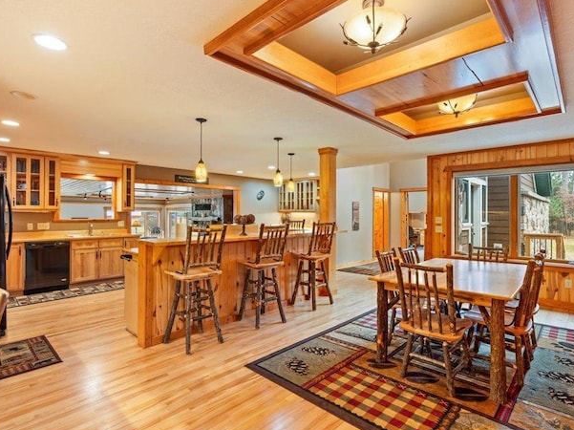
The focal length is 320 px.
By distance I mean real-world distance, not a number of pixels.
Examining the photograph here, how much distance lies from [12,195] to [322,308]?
16.8ft

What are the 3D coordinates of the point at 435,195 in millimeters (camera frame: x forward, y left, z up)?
(5488, -2561, 336)

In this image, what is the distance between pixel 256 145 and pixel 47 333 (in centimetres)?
333

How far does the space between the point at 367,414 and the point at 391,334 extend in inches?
44.6

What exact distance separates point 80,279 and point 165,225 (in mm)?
6449

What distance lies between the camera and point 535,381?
8.05ft

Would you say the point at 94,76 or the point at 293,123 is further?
the point at 293,123

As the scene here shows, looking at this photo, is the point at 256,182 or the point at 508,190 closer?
the point at 508,190

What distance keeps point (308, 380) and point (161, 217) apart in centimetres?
1072

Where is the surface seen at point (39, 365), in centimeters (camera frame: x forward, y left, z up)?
(277, 207, -126)

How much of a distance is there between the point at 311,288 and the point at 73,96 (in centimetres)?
336

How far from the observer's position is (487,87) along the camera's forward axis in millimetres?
2500

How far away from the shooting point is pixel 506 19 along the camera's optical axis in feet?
5.31

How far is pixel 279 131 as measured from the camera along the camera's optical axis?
12.8 ft

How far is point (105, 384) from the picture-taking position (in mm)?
2466

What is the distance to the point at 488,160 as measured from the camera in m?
4.88

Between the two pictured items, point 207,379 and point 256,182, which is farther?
point 256,182

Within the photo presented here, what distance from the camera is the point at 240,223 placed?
4.22 meters

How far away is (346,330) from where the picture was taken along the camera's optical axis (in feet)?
11.7

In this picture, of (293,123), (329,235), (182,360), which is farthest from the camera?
(329,235)

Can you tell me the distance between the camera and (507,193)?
4.99m

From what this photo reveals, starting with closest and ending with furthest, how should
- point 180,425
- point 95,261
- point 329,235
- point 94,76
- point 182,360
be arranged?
point 180,425 < point 94,76 < point 182,360 < point 329,235 < point 95,261

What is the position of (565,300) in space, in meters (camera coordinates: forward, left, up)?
(4.30, -3.78, -1.16)
